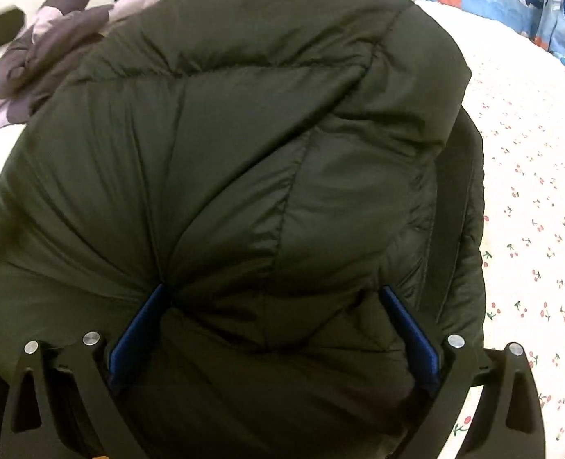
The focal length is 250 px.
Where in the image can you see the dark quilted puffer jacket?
(233, 154)

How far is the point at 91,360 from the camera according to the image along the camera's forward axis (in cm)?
5.2

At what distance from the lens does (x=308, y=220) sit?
0.098m

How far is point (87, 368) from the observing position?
4.8cm

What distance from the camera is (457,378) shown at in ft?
0.159
